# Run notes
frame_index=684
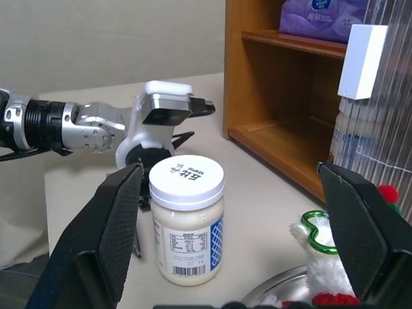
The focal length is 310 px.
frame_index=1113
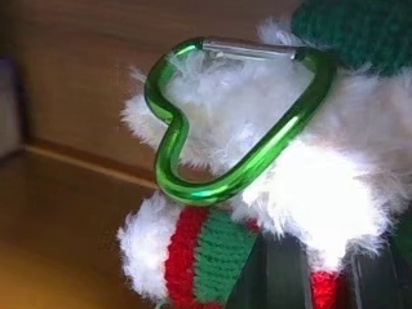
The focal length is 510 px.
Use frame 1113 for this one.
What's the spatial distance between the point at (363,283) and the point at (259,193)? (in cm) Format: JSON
{"estimate_cm": 2.4}
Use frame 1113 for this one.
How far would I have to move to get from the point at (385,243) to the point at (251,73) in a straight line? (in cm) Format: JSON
{"estimate_cm": 4.2}
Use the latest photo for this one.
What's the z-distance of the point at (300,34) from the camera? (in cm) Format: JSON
{"estimate_cm": 9.7}
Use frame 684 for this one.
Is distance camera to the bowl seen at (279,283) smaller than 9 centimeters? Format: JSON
{"estimate": false}
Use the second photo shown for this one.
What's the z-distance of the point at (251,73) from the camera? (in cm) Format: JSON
{"estimate_cm": 10.1}
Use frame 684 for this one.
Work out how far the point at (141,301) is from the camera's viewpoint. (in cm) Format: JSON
{"estimate_cm": 22.7}
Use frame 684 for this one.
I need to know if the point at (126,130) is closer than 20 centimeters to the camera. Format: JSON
{"estimate": false}
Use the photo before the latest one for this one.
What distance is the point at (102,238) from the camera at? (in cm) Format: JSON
{"estimate_cm": 7.0}
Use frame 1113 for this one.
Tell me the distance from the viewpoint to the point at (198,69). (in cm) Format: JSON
{"estimate_cm": 10.8}
